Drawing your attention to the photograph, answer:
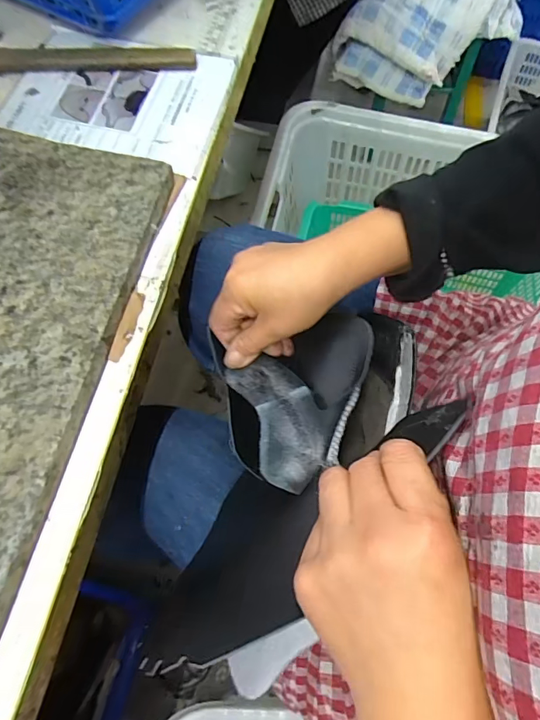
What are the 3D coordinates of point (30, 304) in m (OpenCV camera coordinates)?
(-0.183, -0.044, 0.367)

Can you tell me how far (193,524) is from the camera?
432mm

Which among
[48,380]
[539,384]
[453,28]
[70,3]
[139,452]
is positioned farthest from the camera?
[453,28]

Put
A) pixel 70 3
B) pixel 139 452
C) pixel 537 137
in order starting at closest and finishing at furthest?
1. pixel 537 137
2. pixel 70 3
3. pixel 139 452

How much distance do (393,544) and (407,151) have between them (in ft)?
3.266

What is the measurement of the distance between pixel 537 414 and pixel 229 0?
2.059 feet

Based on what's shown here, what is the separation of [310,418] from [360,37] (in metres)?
1.044

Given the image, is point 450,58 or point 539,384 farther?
point 450,58

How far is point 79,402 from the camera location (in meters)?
0.343

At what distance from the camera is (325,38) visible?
114.3 centimetres

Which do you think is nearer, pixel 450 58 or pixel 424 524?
pixel 424 524

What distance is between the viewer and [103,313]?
363mm

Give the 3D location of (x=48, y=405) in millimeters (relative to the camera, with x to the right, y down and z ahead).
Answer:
(-153, 31, 335)

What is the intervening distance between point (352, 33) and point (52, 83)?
2.585 ft

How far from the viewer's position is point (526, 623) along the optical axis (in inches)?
5.80

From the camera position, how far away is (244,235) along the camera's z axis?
0.475m

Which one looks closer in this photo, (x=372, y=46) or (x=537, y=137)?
(x=537, y=137)

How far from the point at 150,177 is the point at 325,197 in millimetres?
845

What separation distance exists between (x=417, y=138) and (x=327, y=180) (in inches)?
9.78

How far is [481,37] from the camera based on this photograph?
3.250 feet

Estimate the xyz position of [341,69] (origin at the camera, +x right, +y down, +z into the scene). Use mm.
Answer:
(176, -705, 1061)

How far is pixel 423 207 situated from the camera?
0.981ft

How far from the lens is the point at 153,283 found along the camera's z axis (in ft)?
1.317
